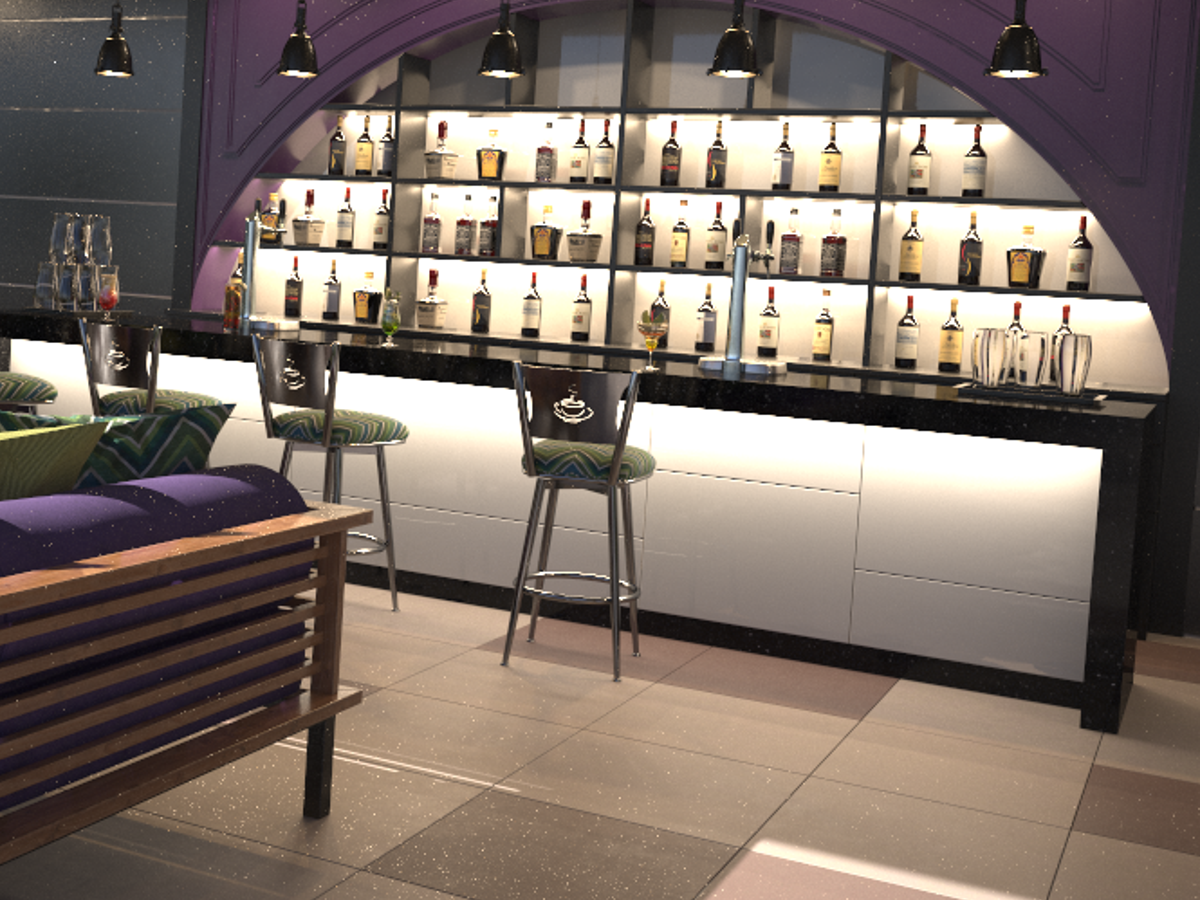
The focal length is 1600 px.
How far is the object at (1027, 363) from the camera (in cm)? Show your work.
Endpoints: (1028, 331), (1029, 389)
Physical span ≈ 18.3 cm
Span in pixels = √((1029 - 1028)² + (389 - 331)²) = 58 px
Depth = focal length · physical span / span in pixels = 1600 · 18.3 / 58 = 504.8 cm
